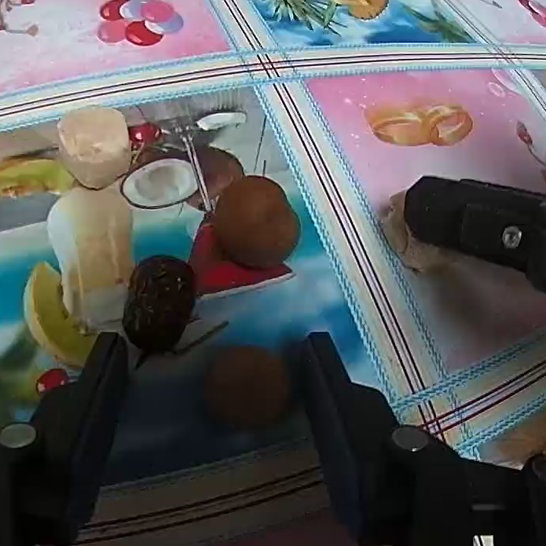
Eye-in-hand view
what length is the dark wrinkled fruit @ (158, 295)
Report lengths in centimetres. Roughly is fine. 3 cm
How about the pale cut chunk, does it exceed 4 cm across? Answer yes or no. No
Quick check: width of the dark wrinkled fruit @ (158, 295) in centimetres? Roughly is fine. 2 cm
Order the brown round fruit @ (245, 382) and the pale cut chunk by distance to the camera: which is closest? The brown round fruit
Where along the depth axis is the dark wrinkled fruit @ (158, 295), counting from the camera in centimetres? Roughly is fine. 12 cm
